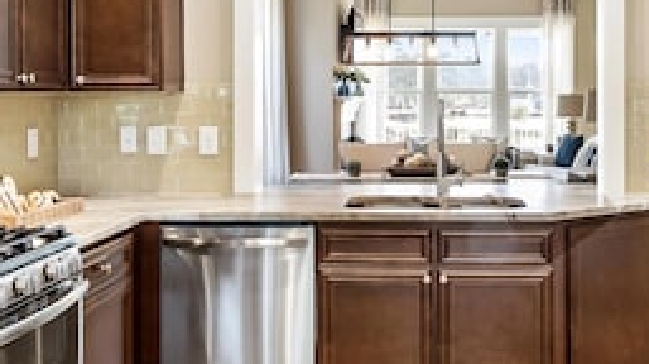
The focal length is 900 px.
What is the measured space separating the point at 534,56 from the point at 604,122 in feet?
24.5

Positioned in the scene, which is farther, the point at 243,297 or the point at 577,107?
the point at 577,107

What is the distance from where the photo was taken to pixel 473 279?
3.31m

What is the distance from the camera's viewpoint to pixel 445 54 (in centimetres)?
1109

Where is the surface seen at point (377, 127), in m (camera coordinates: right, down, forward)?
(0.67, -0.68, 11.05)

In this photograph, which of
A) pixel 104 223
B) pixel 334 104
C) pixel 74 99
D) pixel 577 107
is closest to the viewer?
pixel 104 223

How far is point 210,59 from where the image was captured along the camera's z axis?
397cm

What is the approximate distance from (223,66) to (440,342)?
5.03ft

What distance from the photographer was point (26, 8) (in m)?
3.21

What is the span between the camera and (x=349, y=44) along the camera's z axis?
25.6ft

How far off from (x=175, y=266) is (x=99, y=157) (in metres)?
0.84

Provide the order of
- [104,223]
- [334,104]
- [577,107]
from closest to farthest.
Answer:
[104,223] < [334,104] < [577,107]

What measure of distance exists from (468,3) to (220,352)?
330 inches

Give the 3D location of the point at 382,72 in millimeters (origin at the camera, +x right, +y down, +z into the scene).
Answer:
(725, -1354, 10932)

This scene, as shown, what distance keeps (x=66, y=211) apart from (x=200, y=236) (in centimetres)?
49

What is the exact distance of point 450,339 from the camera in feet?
11.0

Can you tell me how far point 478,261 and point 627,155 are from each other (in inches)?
37.5

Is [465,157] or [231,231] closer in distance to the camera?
[231,231]

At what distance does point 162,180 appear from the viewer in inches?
158

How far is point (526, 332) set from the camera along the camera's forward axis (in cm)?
331

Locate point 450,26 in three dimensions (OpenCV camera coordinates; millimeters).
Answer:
(1594, -1953, 11071)

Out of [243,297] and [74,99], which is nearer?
[243,297]

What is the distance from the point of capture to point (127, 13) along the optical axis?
11.8 feet
